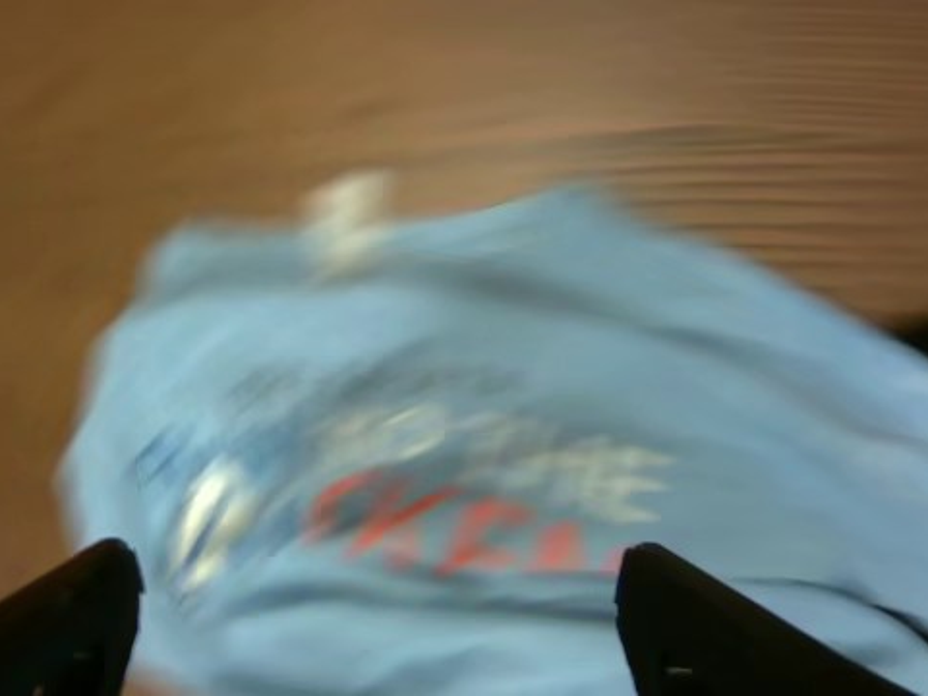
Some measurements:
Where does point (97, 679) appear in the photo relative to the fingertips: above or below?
Below.
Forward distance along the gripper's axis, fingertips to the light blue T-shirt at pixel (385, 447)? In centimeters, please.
21.9 cm.
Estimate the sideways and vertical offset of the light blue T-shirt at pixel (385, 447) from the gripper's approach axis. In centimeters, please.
Right by 0.3 cm and down by 12.3 cm.
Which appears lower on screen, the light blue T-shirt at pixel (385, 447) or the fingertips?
The fingertips.
